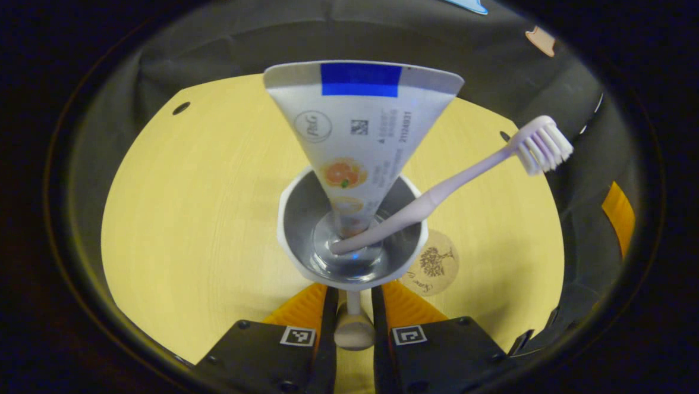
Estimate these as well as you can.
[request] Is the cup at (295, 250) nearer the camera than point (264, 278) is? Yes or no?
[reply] yes
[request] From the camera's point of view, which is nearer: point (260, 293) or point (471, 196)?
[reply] point (260, 293)
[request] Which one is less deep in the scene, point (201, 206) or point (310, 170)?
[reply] point (310, 170)
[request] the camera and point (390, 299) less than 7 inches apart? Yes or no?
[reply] yes
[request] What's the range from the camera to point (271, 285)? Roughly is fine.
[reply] 8 inches
